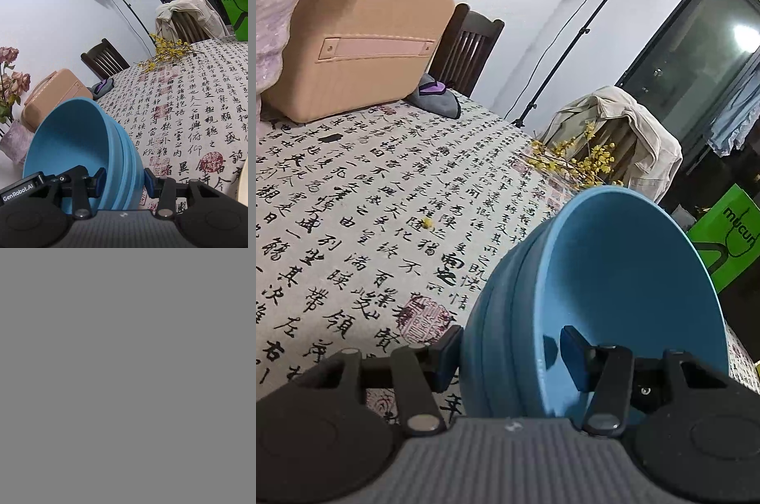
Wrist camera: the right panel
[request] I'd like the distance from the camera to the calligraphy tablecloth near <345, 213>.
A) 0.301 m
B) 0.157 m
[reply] A)
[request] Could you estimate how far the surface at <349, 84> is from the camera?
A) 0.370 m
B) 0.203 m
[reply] A)
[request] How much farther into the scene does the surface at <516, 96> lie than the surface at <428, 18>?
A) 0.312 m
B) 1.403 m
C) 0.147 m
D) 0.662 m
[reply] B)
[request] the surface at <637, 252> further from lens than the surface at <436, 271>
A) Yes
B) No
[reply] B)
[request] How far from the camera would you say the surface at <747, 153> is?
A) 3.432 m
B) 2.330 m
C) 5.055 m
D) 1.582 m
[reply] B)
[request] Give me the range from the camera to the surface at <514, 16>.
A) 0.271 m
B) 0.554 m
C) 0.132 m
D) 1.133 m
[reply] D)
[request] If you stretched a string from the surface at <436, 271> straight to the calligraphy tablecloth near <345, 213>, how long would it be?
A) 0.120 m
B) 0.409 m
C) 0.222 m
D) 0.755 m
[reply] A)
